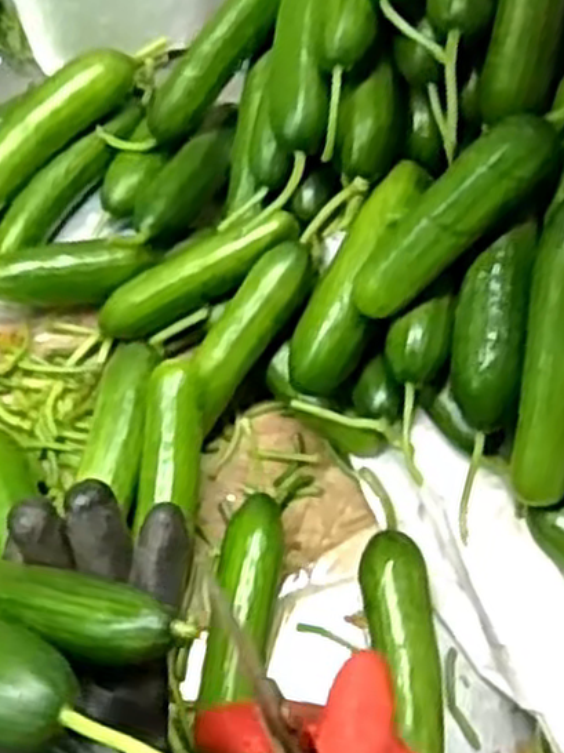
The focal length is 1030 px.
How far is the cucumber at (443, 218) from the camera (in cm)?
43.5
